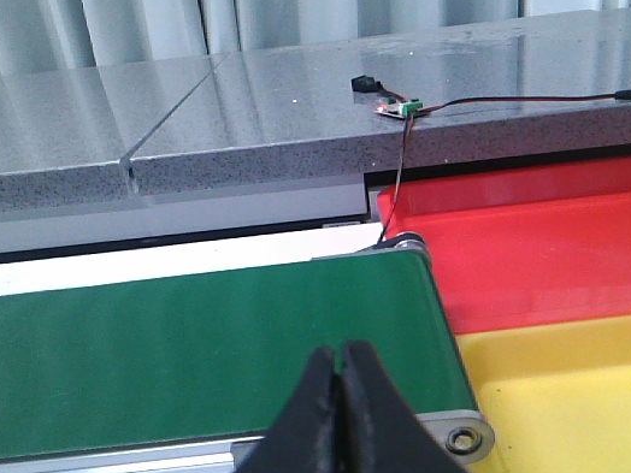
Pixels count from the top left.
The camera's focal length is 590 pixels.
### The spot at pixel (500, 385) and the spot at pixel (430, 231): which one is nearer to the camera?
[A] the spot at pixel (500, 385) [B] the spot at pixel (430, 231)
A

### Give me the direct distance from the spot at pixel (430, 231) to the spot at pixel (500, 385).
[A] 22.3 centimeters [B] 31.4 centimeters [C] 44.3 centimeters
A

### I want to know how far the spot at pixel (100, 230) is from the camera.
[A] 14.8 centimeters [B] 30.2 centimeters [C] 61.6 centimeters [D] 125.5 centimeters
C

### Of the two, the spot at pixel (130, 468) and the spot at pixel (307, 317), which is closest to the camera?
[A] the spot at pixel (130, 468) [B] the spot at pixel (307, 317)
A

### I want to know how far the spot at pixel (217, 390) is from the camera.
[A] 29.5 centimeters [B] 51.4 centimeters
A

